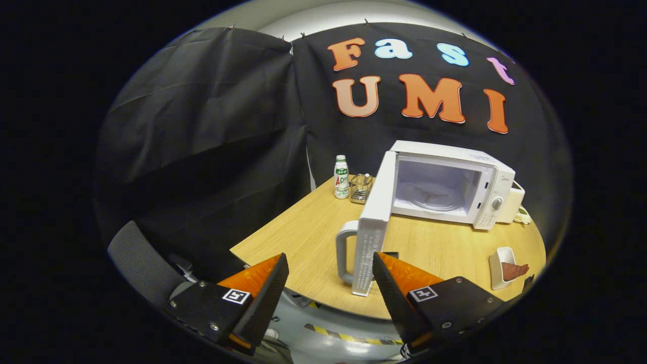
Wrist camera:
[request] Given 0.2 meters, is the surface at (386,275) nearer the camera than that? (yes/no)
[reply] yes
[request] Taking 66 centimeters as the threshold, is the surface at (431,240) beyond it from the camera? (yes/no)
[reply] no
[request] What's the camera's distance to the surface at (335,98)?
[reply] The depth is 89.2 centimeters.
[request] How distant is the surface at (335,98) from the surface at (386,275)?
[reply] approx 107.0 centimeters
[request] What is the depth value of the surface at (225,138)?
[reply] I'd say 62.0 centimeters.
